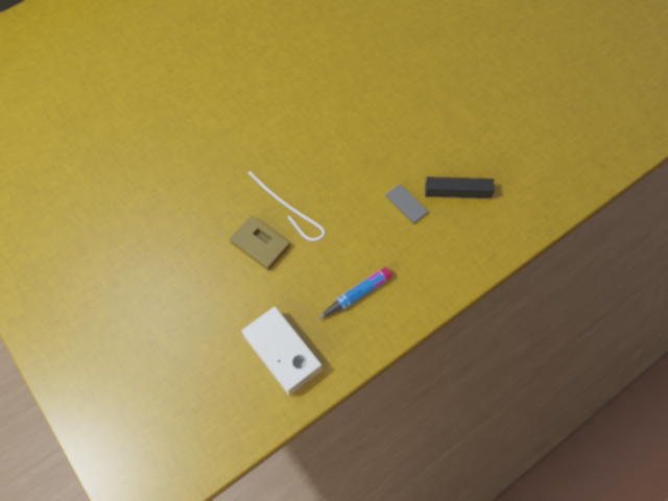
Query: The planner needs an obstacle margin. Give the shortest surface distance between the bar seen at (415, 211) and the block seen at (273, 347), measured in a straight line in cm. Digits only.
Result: 23.2
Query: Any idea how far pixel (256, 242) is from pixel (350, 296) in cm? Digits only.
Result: 15.4
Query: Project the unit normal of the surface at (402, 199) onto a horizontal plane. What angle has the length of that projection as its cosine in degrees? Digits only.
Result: 90
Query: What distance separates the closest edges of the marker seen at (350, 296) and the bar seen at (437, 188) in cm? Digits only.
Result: 13.1
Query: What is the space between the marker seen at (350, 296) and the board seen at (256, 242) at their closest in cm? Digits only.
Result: 10.0
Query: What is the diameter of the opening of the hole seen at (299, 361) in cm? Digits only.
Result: 1.9
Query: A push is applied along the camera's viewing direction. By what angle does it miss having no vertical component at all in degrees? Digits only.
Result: 65
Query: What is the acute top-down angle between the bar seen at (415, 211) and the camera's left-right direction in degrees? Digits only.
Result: 50
